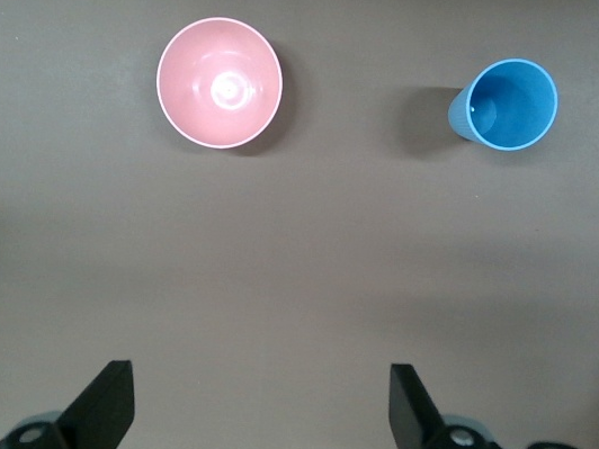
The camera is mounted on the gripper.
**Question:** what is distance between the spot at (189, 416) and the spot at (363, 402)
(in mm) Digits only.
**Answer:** 230

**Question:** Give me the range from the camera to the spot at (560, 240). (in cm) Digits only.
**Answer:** 51.5

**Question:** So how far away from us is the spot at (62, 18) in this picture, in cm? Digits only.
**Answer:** 50.0

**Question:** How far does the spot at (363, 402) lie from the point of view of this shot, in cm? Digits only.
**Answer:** 56.4

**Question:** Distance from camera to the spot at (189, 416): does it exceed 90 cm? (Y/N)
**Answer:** N.

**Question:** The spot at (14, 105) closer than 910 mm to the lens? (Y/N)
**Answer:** Y.

